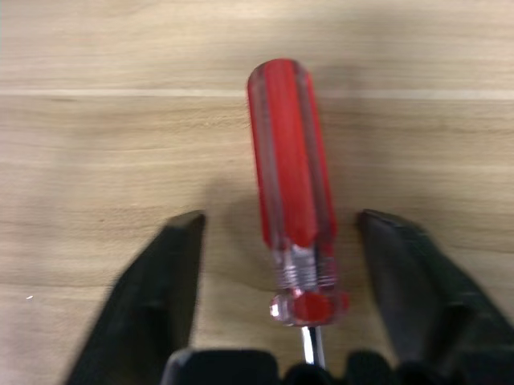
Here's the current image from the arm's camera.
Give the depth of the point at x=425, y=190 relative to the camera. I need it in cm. about 11.1cm
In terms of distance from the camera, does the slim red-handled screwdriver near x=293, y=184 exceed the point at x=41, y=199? no
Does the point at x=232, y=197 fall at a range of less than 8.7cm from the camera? no
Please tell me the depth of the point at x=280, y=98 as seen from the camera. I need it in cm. about 10.0cm
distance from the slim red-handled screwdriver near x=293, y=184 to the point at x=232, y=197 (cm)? about 3.1cm
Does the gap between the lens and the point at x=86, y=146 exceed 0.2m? no
